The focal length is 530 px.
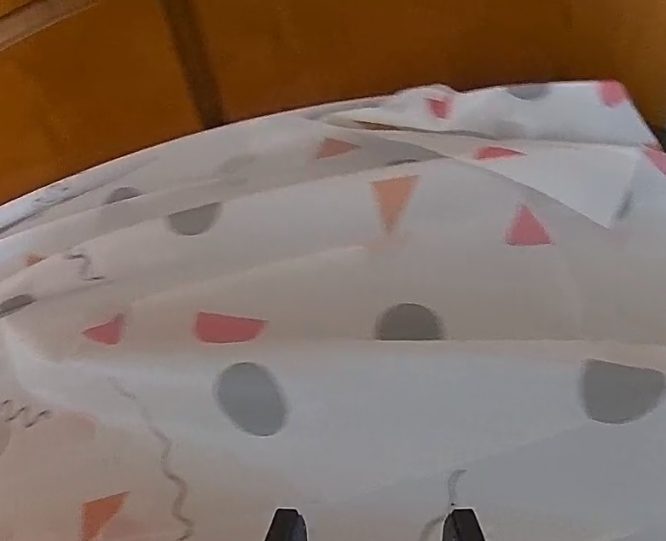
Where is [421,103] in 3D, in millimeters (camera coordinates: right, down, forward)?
(54, -110, 324)

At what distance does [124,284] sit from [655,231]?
0.30 metres

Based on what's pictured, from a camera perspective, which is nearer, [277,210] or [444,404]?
[444,404]

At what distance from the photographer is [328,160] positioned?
0.34 m

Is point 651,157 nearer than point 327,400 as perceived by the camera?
No

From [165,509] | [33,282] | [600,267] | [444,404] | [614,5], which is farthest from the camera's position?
[614,5]

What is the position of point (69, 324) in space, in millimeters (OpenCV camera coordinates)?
(-146, 23, 264)

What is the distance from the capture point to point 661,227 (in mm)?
260

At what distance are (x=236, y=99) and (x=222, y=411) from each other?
0.801ft

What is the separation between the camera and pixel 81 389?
0.781 ft

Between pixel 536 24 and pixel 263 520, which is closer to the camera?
pixel 263 520

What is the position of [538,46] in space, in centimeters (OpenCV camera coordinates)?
(14.9, -17.9, 35.4)

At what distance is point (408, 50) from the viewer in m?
0.35

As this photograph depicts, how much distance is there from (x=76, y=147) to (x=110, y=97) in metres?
0.05

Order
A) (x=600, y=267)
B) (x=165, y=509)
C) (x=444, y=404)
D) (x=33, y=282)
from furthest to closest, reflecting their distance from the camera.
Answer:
(x=33, y=282) > (x=600, y=267) > (x=165, y=509) > (x=444, y=404)

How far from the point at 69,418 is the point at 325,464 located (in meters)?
0.15

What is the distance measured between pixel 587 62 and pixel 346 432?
353 mm

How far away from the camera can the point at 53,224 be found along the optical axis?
0.34 m

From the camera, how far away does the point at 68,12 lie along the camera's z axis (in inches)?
11.57

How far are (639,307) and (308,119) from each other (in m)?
0.25

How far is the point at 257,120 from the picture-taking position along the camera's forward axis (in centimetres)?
36.9

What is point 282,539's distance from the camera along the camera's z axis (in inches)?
3.81

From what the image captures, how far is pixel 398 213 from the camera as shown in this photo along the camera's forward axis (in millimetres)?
273
